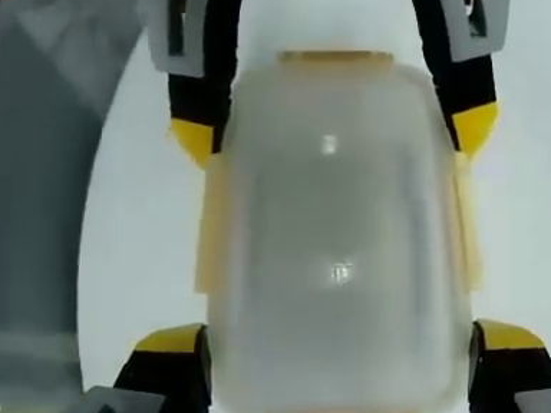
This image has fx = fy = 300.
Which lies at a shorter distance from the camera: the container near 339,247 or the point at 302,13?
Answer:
the container near 339,247
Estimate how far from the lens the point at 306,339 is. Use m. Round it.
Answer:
roughly 0.15 metres
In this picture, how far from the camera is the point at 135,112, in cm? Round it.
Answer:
roughly 25 centimetres
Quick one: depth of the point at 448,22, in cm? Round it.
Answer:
roughly 7 centimetres
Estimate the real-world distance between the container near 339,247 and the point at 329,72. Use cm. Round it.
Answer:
roughly 12 centimetres
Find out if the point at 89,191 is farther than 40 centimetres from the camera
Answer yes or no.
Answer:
no
